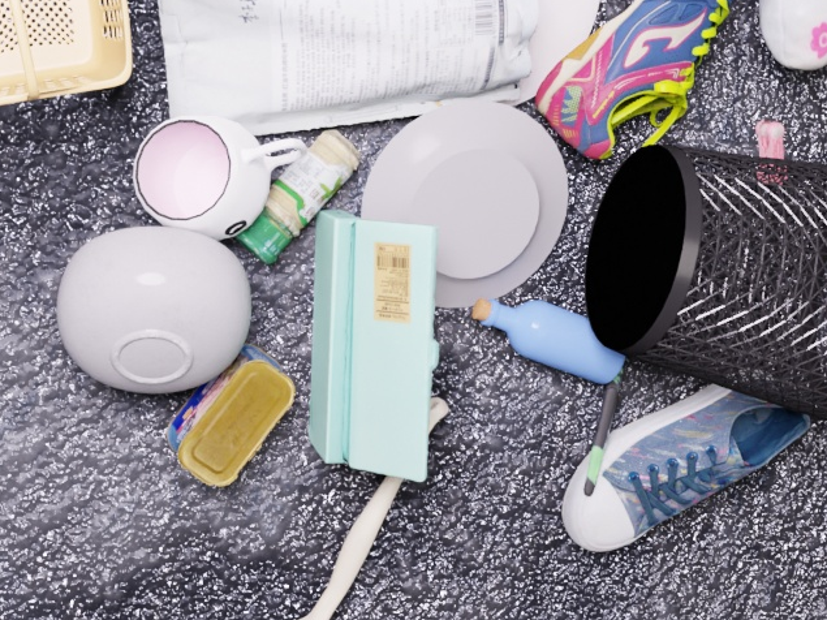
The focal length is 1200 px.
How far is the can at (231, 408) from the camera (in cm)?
88.7
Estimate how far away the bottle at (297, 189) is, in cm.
89.9
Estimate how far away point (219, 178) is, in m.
0.810
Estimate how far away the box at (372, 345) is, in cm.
88.1
